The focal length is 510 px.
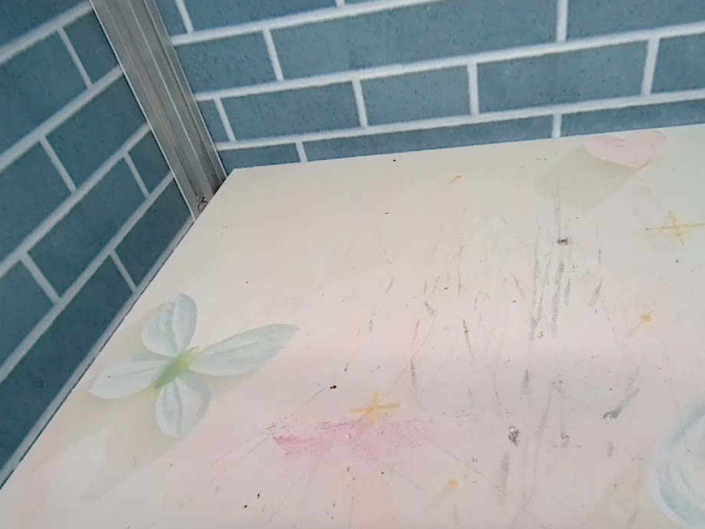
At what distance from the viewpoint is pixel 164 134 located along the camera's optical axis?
484 mm

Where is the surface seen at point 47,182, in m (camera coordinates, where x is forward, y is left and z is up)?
(0.384, 0.204, 0.047)

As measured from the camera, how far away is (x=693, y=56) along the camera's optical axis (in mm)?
372

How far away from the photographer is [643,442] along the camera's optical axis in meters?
0.19

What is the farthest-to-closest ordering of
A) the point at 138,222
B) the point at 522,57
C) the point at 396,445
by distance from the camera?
the point at 138,222
the point at 522,57
the point at 396,445

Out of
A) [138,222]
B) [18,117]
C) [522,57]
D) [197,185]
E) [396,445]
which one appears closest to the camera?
[396,445]

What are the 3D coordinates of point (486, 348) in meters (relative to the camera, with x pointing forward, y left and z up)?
(0.249, -0.067, -0.040)

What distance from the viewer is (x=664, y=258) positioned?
10.63 inches

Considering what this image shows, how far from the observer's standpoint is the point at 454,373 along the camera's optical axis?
0.795 feet

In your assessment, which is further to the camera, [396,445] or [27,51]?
[27,51]

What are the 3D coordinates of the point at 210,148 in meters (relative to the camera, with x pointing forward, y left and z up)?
(0.514, 0.129, 0.093)

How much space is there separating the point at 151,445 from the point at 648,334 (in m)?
0.25

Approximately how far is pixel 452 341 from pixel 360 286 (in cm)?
7.6

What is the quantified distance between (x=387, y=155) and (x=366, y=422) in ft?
0.83

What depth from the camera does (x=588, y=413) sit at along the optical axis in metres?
0.21

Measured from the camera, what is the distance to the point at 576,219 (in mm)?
315

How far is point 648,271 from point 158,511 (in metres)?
0.27

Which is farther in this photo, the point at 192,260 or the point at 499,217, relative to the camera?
the point at 192,260

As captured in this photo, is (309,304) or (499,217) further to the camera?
(499,217)

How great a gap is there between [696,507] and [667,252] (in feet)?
0.48

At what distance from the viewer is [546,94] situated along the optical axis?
41.3 centimetres

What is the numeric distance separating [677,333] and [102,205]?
0.40 meters

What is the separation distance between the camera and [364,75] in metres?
0.44
